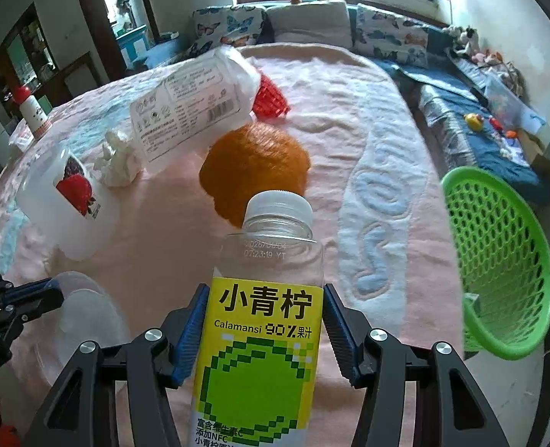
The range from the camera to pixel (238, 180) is 166 millimeters.
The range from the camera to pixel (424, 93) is 1003 millimeters.
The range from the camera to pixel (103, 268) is 170 millimeters.
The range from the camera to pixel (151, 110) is 178 millimeters.
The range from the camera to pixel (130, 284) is 161 millimeters.
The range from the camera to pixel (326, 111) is 269 millimeters.
